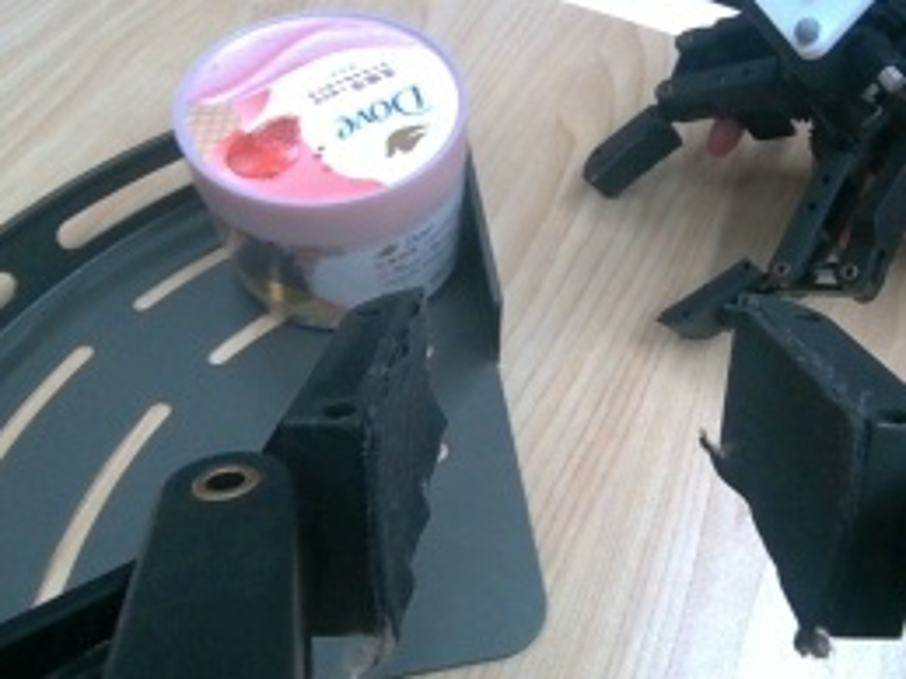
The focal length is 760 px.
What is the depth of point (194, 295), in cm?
29.1
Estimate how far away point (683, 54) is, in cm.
30.9
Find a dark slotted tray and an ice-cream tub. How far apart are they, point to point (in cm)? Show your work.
Dark slotted tray: pixel (96, 390), depth ≈ 26.8 cm
Ice-cream tub: pixel (323, 106), depth ≈ 25.0 cm
Gap across the image ≈ 12.7 cm
Depth gap = 26.8 - 25.0 = 1.8 cm
Total distance = √(gap across the image² + depth gap²) = √(12.7² + 1.8²) = 12.8 cm
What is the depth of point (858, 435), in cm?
7.4
